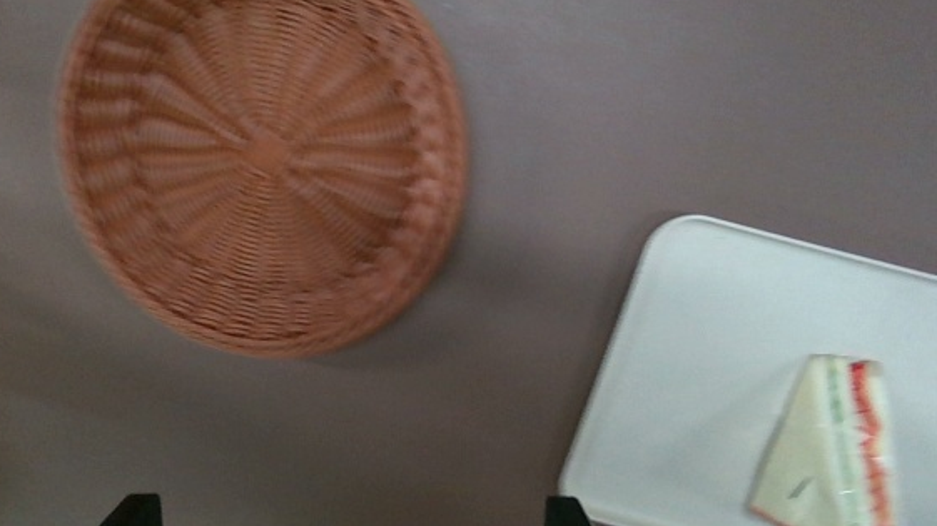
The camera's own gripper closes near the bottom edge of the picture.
Question: how do i move the hand so it points straight at the round wicker basket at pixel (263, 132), left/right and up/down
In cm, please. Format: JSON Positive means right and up.
Answer: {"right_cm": -9.3, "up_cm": 11.9}

Question: depth of the round wicker basket
In cm, please. Format: JSON
Answer: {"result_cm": 48.0}

